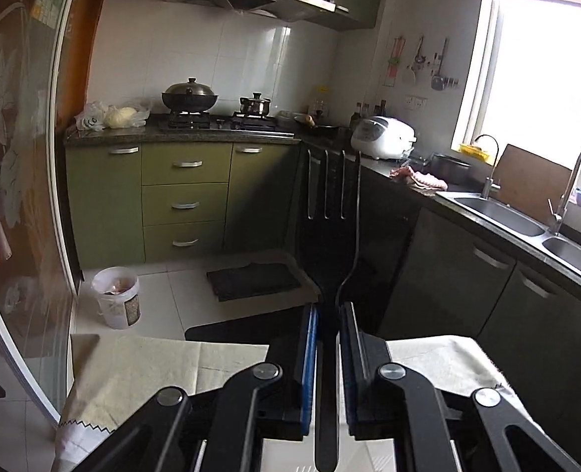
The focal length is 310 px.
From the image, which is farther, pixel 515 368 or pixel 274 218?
pixel 274 218

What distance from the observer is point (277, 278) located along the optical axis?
1790 millimetres

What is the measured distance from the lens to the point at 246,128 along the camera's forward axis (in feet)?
5.33

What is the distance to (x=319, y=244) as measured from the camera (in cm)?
12.7

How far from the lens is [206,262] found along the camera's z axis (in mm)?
1790

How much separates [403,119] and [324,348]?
1.85 m

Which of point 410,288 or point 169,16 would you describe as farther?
point 169,16

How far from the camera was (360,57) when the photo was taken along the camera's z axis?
6.028 feet

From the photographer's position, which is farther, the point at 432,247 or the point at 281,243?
the point at 281,243

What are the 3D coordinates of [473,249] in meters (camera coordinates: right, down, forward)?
(0.563, 0.041, 0.827)

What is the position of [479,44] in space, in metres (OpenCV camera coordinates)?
(0.983, -1.052, 1.180)

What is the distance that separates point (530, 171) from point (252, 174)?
55.43 inches

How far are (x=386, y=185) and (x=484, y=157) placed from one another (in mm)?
613

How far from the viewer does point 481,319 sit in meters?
0.81

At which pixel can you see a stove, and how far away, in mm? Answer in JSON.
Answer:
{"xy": [219, 124], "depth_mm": 1584}

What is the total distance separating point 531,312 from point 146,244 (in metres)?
1.73

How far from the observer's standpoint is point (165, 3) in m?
1.38

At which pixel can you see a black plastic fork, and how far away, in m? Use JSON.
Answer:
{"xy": [331, 230], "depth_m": 0.128}

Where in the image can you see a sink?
(528,230)

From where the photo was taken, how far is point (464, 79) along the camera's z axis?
50.30 inches
